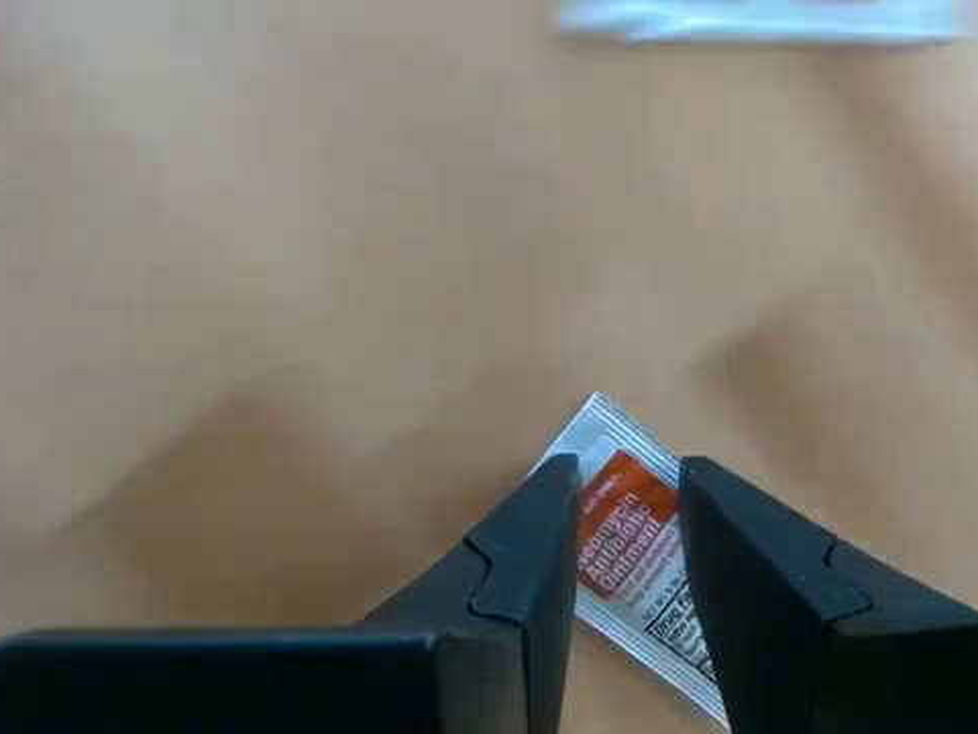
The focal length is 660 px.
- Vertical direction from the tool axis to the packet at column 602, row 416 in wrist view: Up.
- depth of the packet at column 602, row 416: 0.09 m.
